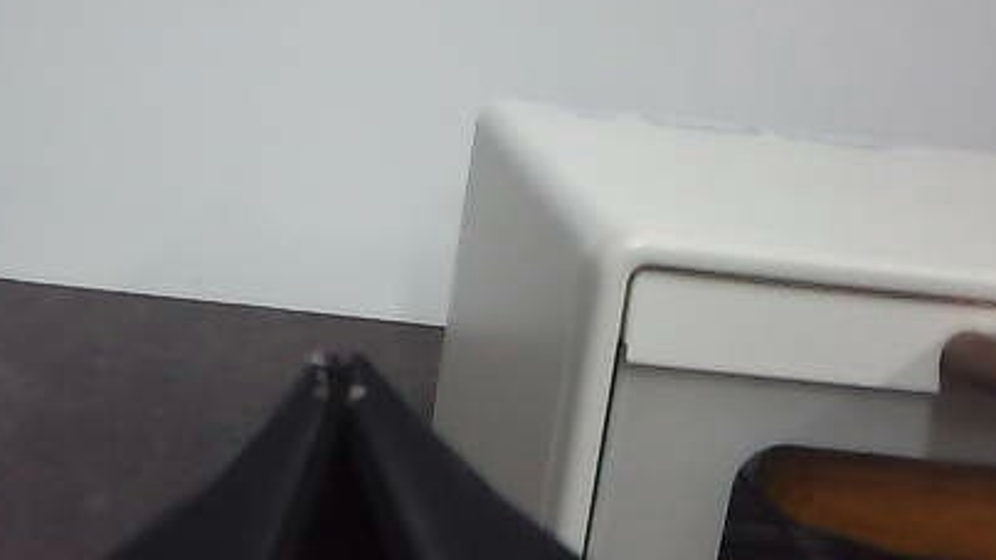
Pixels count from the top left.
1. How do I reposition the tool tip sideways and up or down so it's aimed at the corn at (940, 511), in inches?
6.7 inches right, then 5.3 inches down
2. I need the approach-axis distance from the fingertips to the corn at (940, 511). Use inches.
~6.4 inches
